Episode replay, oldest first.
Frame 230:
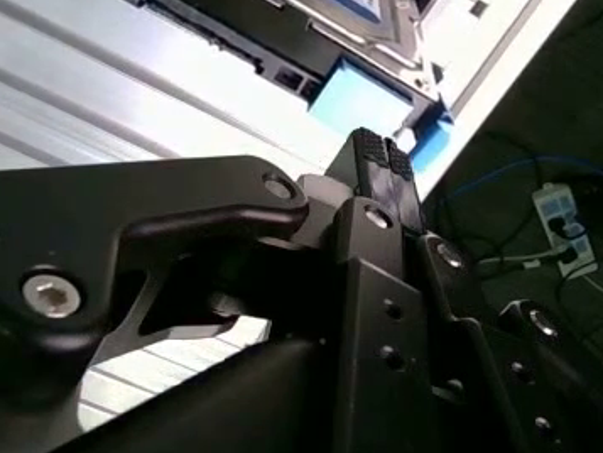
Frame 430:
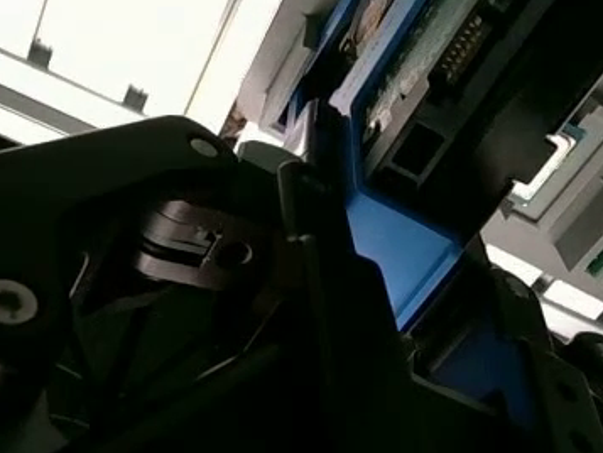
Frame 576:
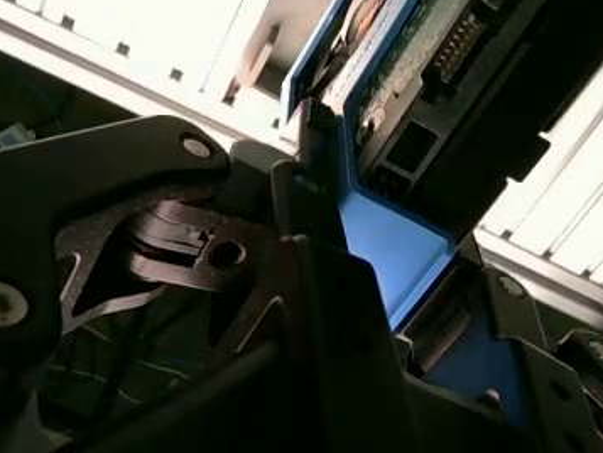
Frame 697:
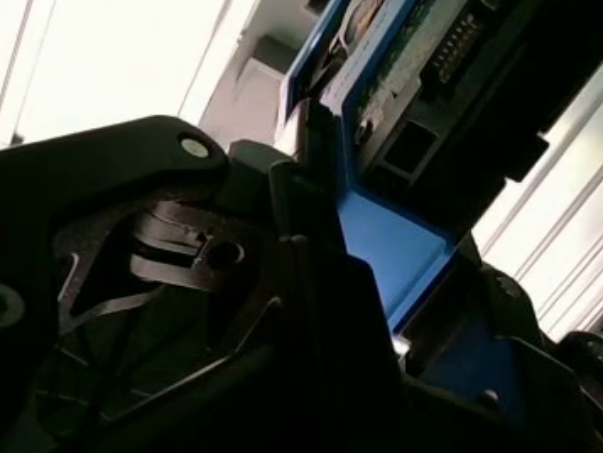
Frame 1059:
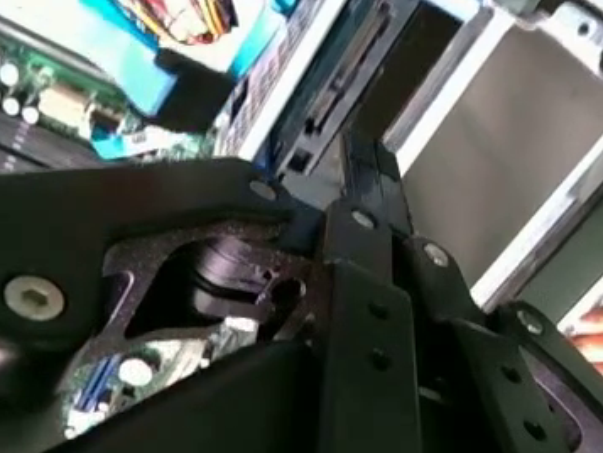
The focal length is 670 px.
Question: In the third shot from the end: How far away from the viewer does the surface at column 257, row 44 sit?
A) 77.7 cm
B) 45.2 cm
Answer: B

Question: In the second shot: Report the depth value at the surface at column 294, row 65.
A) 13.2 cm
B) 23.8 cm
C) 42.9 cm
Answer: B

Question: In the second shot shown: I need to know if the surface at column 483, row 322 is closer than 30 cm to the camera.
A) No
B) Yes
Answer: B

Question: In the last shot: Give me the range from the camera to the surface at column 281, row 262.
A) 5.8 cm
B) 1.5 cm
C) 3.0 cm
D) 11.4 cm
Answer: D

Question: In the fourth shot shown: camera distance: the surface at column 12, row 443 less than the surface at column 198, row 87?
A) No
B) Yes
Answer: B

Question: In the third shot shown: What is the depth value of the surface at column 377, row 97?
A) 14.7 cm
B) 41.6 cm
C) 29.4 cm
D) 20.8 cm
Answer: A

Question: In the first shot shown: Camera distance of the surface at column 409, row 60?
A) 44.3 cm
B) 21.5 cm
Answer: B

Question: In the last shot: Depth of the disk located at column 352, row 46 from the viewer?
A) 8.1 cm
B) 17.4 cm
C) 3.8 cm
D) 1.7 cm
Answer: B

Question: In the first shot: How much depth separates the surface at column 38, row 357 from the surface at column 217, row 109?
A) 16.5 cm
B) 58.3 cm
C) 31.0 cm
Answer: C

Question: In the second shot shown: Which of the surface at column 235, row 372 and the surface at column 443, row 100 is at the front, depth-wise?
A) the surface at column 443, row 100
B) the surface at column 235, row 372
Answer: B

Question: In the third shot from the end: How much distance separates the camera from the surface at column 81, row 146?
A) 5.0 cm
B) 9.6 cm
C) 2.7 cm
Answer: B

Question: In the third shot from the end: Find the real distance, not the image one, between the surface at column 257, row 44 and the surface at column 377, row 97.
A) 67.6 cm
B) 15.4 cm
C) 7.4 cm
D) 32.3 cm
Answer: D

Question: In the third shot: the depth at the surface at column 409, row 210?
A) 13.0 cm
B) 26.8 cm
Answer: A

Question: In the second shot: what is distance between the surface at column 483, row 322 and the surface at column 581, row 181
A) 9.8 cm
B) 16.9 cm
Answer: B

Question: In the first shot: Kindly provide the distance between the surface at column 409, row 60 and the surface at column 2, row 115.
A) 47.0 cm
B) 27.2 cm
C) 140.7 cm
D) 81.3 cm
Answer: B

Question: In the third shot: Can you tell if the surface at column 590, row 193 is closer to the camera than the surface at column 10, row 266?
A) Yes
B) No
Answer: B

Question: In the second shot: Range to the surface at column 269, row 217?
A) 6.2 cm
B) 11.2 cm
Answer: B

